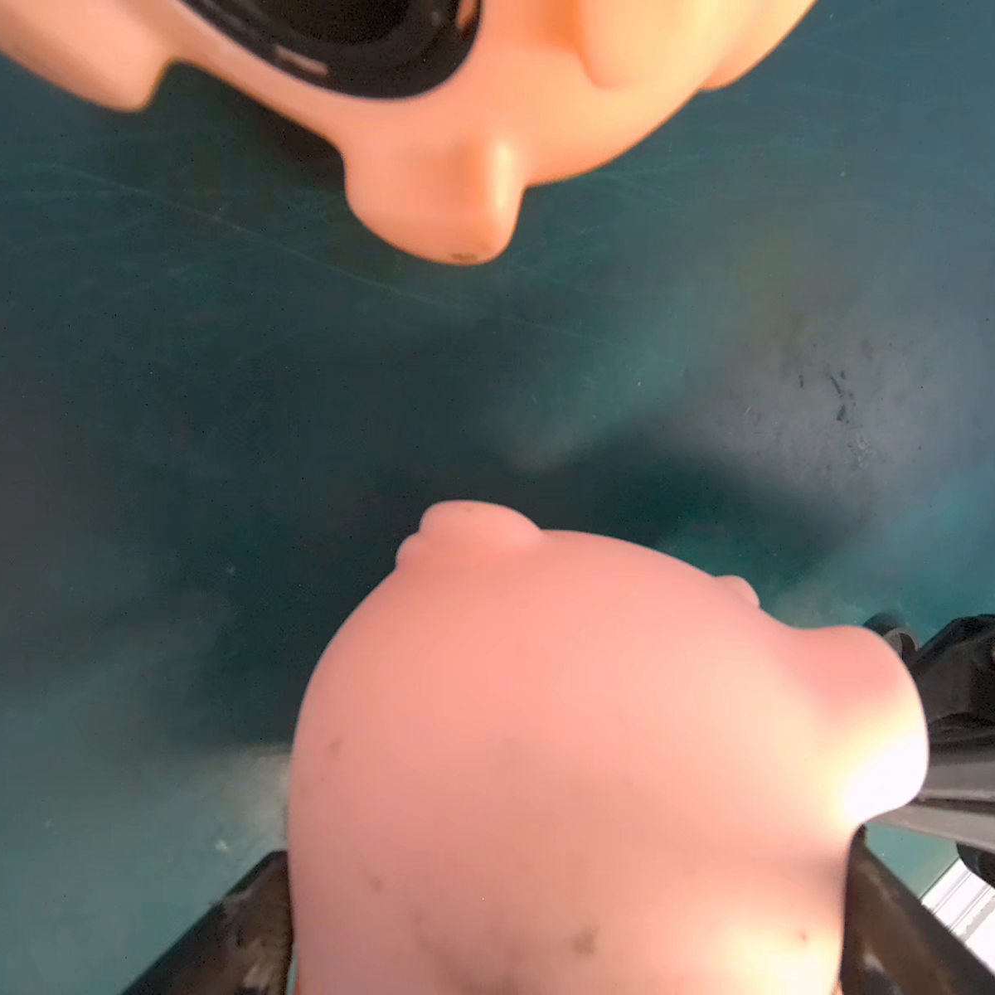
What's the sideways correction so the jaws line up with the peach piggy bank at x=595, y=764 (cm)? 0.5 cm to the right
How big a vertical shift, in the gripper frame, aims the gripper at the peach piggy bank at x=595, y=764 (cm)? 2.7 cm up
